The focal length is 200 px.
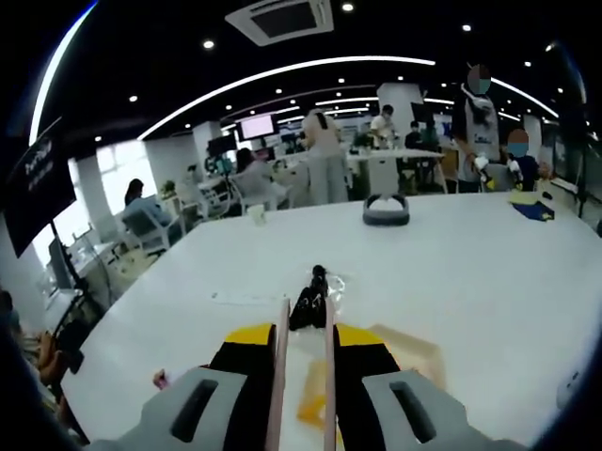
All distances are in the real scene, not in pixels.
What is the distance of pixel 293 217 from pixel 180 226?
5.157 ft

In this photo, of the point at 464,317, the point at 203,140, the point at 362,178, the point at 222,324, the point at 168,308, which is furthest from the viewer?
the point at 203,140

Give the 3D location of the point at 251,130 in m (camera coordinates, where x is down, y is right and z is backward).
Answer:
(-1.461, -0.726, -2.498)

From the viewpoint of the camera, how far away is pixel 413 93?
3.581 m

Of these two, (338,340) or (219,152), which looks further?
(219,152)

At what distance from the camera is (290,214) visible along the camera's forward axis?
3.032 feet

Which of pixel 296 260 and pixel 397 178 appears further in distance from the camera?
pixel 397 178

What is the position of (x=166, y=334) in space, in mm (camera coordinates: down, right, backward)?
(246, -334, -358)

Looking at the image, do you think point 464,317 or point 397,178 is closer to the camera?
point 464,317

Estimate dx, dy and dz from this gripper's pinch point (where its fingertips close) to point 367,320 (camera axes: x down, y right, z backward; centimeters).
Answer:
(10.9, 10.9, -20.9)

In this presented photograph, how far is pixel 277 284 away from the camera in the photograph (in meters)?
0.487

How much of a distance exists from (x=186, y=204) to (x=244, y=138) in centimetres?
150.1

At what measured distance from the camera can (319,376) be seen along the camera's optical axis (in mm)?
241

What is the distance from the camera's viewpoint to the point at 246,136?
2.521 metres

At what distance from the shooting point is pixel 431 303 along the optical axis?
32.5 cm

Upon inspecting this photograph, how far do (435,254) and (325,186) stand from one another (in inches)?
73.48

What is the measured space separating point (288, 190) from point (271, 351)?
2.329 meters

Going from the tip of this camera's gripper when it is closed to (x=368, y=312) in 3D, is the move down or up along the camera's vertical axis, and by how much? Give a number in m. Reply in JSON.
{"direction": "down", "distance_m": 0.098}

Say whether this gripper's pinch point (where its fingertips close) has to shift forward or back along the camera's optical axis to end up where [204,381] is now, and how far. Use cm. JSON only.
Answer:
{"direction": "back", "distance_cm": 7.8}

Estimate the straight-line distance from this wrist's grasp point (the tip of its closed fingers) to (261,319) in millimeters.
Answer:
303

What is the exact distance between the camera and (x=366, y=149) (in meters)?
2.665

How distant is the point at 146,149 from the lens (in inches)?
148.03

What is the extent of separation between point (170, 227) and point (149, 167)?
3895 millimetres

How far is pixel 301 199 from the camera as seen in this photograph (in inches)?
101.92

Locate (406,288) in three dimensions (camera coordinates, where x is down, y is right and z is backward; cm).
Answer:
(12.0, 22.4, -38.1)

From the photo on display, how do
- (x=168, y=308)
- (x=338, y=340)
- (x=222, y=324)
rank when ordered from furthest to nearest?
(x=168, y=308)
(x=222, y=324)
(x=338, y=340)

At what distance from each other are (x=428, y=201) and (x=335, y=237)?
505 mm
